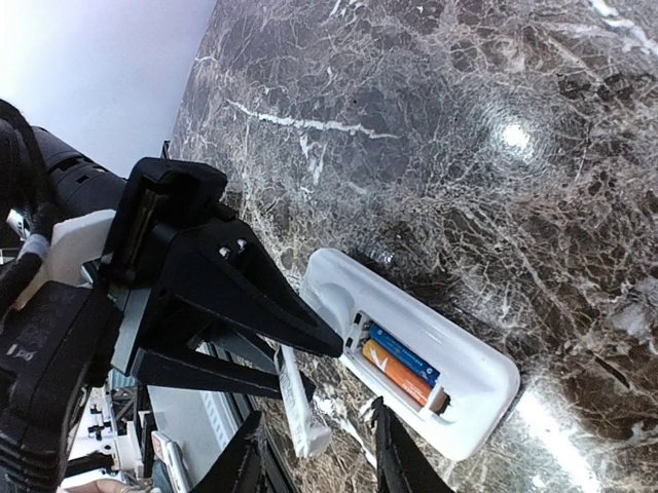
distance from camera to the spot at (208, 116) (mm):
434
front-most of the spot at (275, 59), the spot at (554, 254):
spot at (554, 254)
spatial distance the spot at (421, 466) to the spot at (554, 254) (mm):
91
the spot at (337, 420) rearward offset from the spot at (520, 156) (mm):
78
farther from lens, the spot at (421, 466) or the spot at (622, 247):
spot at (622, 247)
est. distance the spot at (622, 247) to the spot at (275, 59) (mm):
302
